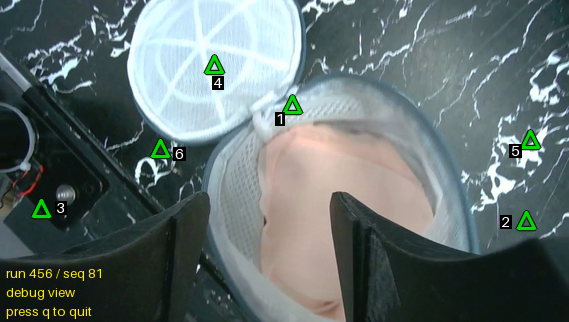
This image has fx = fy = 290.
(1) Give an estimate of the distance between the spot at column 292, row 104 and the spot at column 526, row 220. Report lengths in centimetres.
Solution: Roughly 22.9 cm in a straight line.
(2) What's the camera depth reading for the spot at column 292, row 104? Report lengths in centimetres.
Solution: 23.9 cm.
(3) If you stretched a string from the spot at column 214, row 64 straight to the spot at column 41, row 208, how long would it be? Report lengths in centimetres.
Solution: It comes to 23.0 cm.
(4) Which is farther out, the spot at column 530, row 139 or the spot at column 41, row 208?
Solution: The spot at column 41, row 208 is the more distant one.
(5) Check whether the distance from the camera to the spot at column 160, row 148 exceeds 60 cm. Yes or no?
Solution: No.
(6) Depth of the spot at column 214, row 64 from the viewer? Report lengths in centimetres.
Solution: The spot at column 214, row 64 sits about 25.0 cm away.
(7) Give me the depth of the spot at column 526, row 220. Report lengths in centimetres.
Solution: Looks like 25.3 cm.
